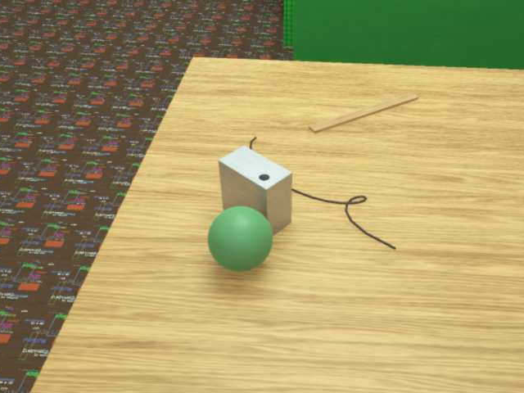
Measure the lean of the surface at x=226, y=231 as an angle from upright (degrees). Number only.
53
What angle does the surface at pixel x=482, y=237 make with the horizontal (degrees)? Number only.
0
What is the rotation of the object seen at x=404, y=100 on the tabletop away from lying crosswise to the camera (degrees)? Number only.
29
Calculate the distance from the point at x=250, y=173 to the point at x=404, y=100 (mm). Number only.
400
